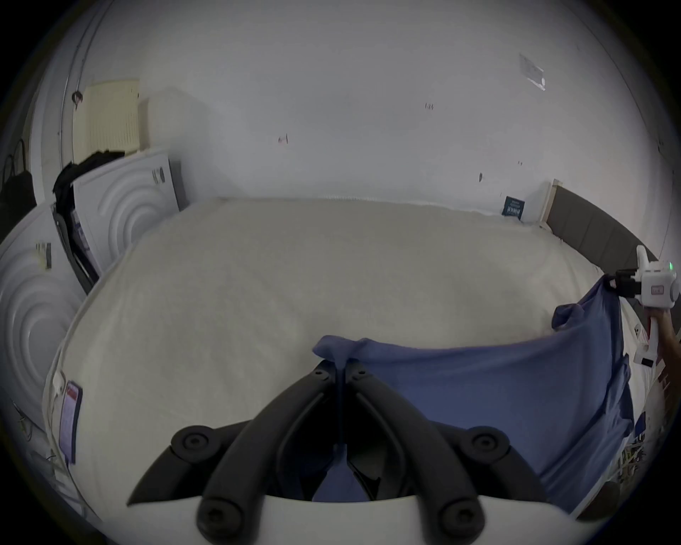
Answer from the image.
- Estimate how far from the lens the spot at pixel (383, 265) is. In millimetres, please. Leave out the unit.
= 409
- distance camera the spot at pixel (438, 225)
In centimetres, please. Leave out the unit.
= 61.4
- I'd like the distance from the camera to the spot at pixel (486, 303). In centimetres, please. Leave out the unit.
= 32.1
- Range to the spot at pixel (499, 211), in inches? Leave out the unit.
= 35.4
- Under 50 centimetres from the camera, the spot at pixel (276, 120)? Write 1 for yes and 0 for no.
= 0
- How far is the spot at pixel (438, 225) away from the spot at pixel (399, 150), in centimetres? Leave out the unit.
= 43.2
